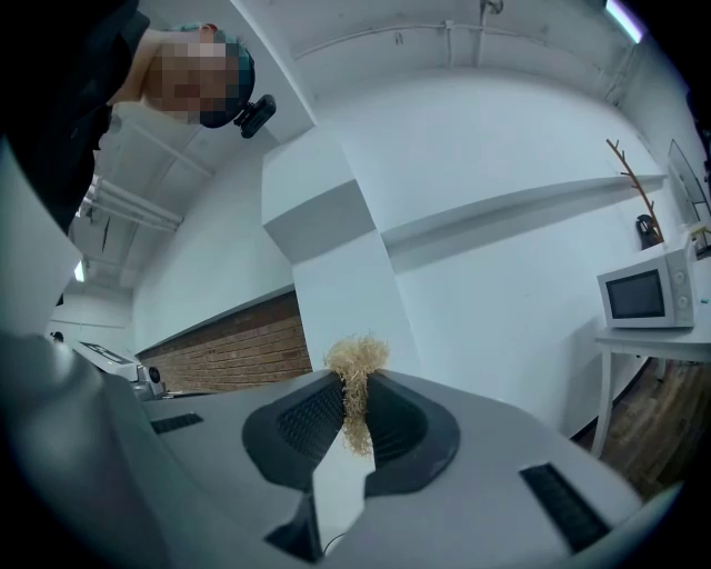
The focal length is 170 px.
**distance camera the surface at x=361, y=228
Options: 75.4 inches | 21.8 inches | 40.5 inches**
21.8 inches

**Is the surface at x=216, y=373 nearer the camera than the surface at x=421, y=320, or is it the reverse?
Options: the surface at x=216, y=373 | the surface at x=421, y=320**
the surface at x=421, y=320

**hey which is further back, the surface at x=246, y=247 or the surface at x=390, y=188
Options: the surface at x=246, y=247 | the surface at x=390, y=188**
the surface at x=246, y=247

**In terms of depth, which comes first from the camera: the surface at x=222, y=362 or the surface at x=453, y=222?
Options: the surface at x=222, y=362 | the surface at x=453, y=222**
the surface at x=453, y=222

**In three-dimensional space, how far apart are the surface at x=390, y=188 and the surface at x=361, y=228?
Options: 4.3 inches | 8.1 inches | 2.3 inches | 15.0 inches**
8.1 inches

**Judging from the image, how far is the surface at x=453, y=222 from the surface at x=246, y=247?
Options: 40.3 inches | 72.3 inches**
40.3 inches

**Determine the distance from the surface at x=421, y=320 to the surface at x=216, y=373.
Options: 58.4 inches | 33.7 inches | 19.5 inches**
58.4 inches

